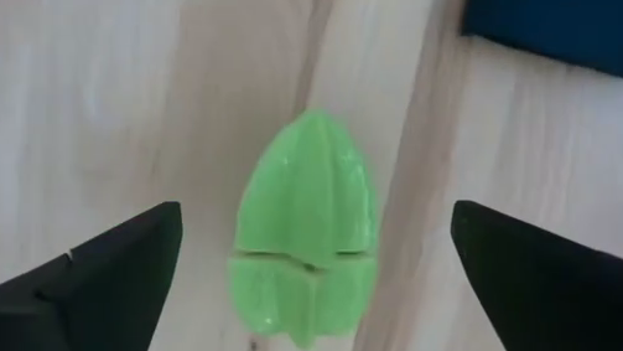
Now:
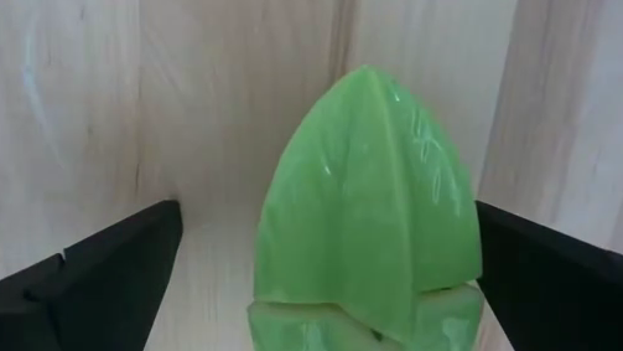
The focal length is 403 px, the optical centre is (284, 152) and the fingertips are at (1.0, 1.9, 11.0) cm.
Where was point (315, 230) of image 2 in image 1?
[272, 203]
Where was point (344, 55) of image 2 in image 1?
[304, 98]
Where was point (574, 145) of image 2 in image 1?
[449, 174]
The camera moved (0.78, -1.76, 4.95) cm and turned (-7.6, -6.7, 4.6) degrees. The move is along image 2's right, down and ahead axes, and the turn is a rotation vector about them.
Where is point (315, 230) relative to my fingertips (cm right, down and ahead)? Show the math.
In image 1: (272, 203)
Lens distortion: small
With the camera's turn undone = (272, 203) rotated by (7.6, 6.7, -4.6) degrees = (321, 148)
Parallax in y = 148 - 230 = -82 px
Pixels from centre = 148 - 152 = -4 px
Depth = (focal length * move down - pixels from centre * move ahead) / parallax = (403 * (-1.76) - (-4) * 4.95) / (-82) = (-709.28 - (-19.8)) / (-82) = -689.48 / (-82) = 8.4 cm
Right of the camera = (x - centre x) * depth / focal length = (315 - 284) * 8.4 / 403 = 0.6 cm
Down from the camera = (y - centre y) * depth / focal length = (230 - 152) * 8.4 / 403 = 1.6 cm
Offset = (right, down, depth) - fingertips = (0.6, 1.6, 8.4) - (1.0, 1.9, 11.0) = (-0.4, -0.3, -2.6) cm
If I closed now, would that point be between the fingertips? maybe
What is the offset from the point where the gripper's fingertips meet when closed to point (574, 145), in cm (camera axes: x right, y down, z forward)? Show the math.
In image 1: (449, 174)
Lens distortion: small
With the camera's turn undone = (449, 174) rotated by (7.6, 6.7, -4.6) degrees = (507, 104)
Parallax in x = 507 - 574 = -67 px
Pixels from centre = 507 - 284 = 223 px
Depth = (focal length * move right - pixels from centre * move ahead) / parallax = (403 * 0.78 - 223 * 4.95) / (-67) = (314.34 - 1103.85) / (-67) = -789.51 / (-67) = 11.8 cm
Right of the camera = (x - centre x) * depth / focal length = (574 - 284) * 11.8 / 403 = 8.5 cm
Down from the camera = (y - centre y) * depth / focal length = (145 - 152) * 11.8 / 403 = -0.2 cm
Offset = (right, down, depth) - fingertips = (8.5, -0.2, 11.8) - (1.0, 1.9, 11.0) = (7.5, -2.1, 0.8) cm
If I closed now, would that point be between the fingertips? no
